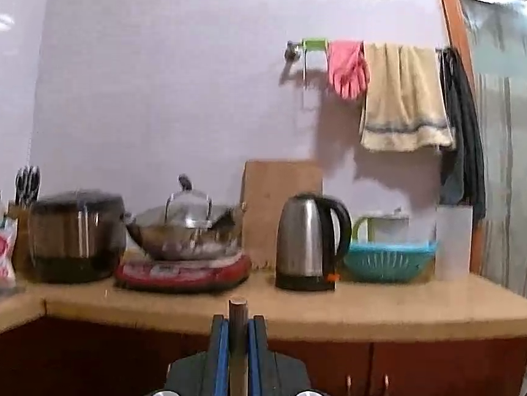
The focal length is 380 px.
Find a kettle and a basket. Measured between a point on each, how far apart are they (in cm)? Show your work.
Kettle: at (308, 257), depth ~ 88.2 cm
Basket: at (369, 260), depth ~ 94.5 cm
Offset across the image ~ 17.7 cm
Depth offset = 94.5 - 88.2 = 6.3 cm
Distance = sqrt(offset across the image**2 + depth offset**2) = sqrt(17.7**2 + 6.3**2) = 18.8 cm
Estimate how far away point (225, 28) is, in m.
1.252
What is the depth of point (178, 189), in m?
1.321
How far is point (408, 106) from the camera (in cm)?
106.3
